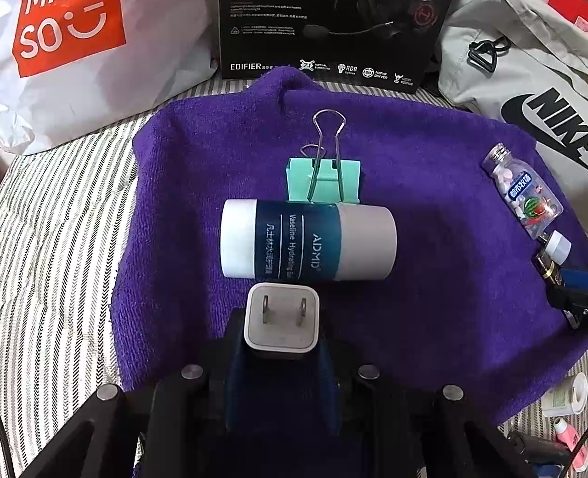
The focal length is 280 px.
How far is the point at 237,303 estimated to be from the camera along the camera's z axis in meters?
0.129

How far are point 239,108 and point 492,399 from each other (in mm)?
230

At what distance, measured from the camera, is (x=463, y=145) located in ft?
0.675

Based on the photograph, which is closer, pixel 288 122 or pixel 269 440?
pixel 269 440

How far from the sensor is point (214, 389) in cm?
6.8

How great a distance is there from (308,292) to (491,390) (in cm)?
12.7

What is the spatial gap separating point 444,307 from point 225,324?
0.117m

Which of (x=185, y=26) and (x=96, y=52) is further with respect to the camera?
(x=185, y=26)

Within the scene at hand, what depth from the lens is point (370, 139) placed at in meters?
0.193

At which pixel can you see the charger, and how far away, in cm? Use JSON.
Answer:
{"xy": [281, 319], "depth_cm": 10.2}

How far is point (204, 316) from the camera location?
4.78 inches

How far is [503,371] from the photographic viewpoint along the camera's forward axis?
0.120 m

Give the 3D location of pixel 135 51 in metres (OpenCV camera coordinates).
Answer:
(-0.105, -0.129, 0.138)

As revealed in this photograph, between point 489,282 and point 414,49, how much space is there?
0.226 m

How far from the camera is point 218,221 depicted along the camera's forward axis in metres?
0.149

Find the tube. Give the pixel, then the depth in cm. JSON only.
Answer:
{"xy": [308, 240], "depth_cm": 11.2}

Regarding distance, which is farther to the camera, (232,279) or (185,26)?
(185,26)

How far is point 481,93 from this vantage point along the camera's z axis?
0.222m

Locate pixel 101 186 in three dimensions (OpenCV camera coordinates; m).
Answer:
(-0.134, -0.038, 0.162)
